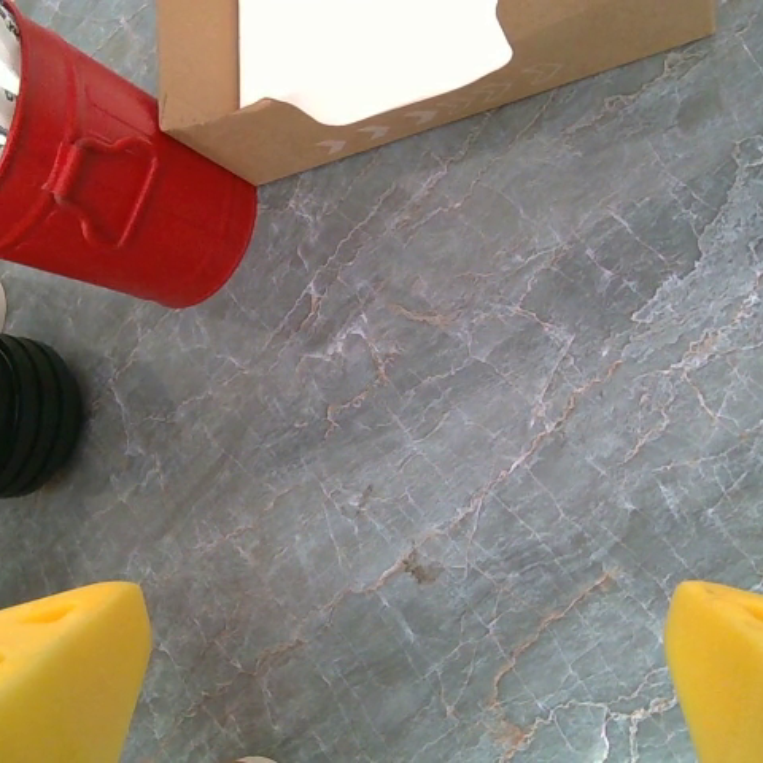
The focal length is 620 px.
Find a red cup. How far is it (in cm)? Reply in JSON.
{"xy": [99, 199], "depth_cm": 23.1}
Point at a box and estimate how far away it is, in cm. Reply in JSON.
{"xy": [565, 40], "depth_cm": 20.7}
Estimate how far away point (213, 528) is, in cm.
29.1
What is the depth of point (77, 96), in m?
0.222
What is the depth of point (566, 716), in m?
0.206
